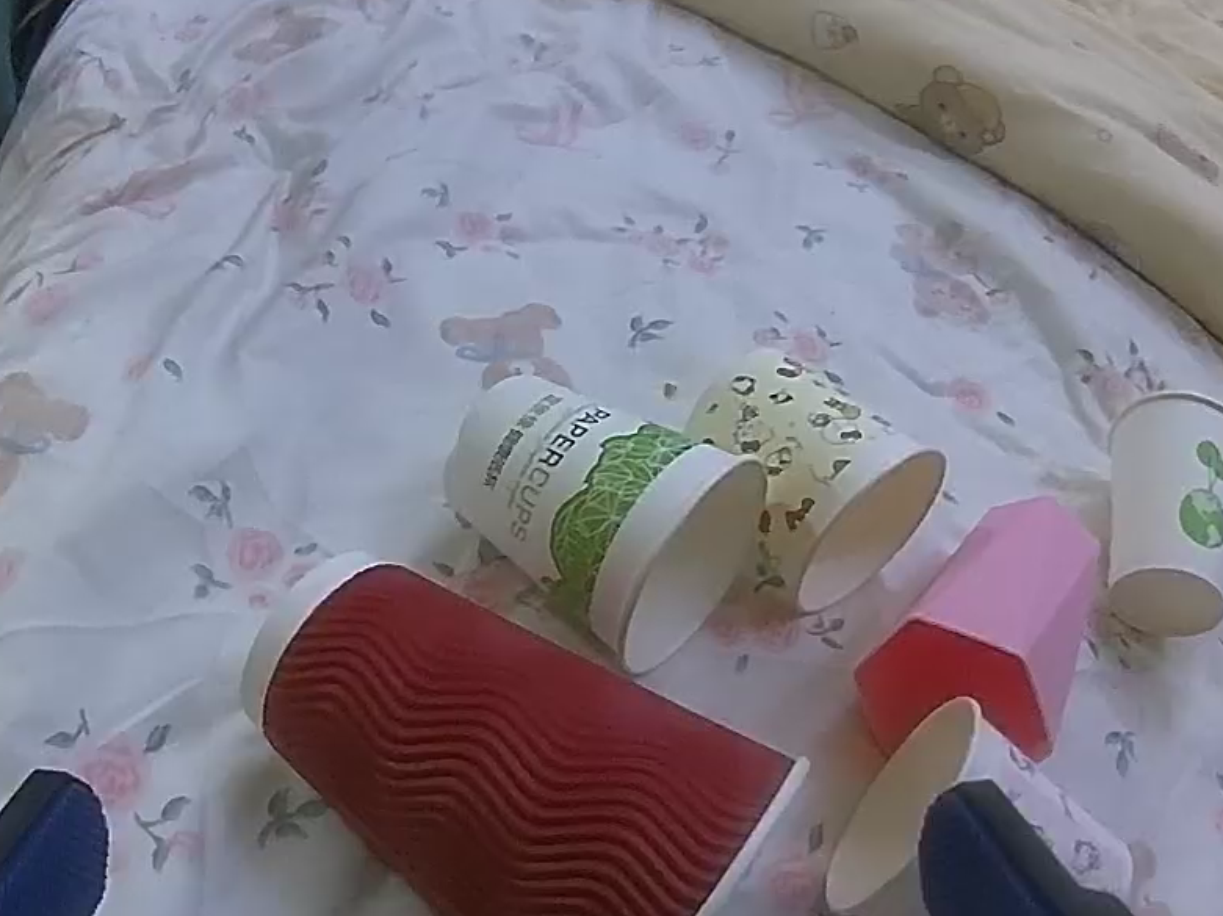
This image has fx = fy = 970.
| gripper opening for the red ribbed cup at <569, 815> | 68 mm |
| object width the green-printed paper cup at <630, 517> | 58 mm |
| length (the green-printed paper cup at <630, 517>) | 98 mm |
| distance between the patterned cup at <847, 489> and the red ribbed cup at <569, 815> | 142 mm |
